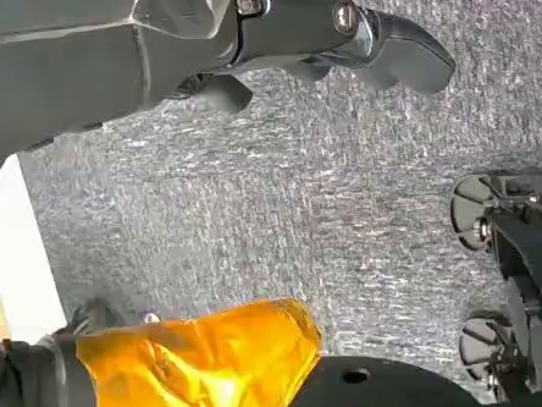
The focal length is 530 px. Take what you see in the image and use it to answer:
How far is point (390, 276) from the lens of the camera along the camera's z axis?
739mm

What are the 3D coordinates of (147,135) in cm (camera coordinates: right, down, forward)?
(-22.4, -12.5, 97.8)

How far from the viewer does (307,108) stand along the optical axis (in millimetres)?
750

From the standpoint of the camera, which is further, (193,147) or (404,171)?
(193,147)

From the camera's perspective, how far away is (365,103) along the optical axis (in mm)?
690

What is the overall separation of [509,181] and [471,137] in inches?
2.77

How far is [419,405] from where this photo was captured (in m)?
0.154

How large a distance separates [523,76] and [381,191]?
0.768 ft

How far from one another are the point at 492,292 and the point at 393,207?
170mm

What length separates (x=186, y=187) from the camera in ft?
3.116

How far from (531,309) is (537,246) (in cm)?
8.6

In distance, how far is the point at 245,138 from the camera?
0.836 metres

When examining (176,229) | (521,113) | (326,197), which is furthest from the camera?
(176,229)

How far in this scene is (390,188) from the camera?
2.296 ft

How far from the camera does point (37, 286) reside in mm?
1300

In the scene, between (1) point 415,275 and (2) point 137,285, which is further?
(2) point 137,285

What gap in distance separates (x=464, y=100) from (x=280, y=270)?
41.1 centimetres

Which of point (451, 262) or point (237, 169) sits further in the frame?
point (237, 169)

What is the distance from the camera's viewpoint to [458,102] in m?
0.612

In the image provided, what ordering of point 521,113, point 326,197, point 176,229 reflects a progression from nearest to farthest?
point 521,113 < point 326,197 < point 176,229

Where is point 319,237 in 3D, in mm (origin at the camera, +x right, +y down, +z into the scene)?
(75, 52, 797)

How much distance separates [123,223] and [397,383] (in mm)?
981

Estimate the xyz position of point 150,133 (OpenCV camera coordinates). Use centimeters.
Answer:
(-21.6, -12.6, 97.2)
